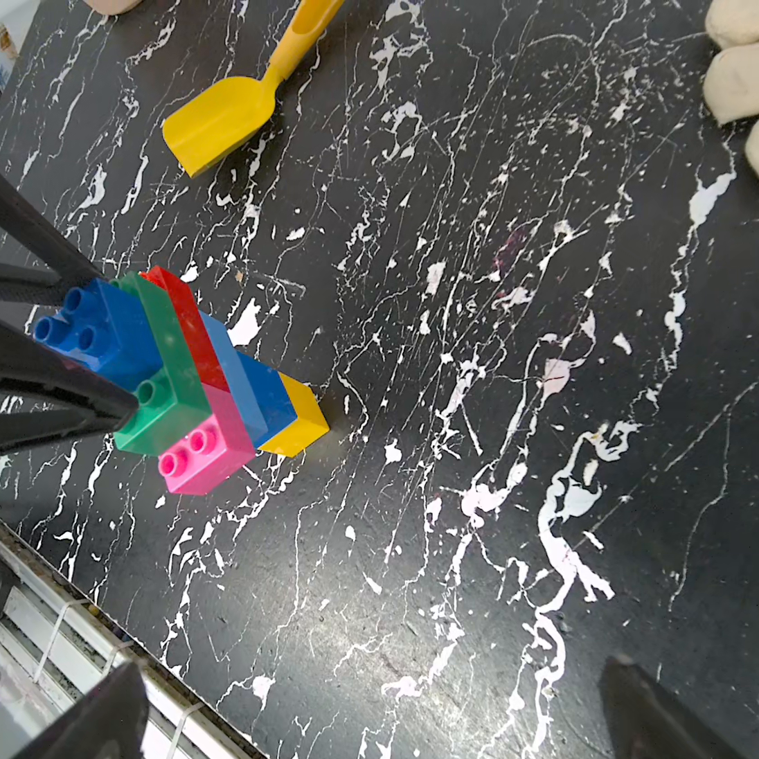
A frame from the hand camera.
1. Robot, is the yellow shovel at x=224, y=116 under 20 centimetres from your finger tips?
No.
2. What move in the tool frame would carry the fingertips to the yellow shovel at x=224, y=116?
12.5 centimetres to the left, 12.5 centimetres up, 36.4 centimetres forward.
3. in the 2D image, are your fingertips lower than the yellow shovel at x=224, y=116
Yes.
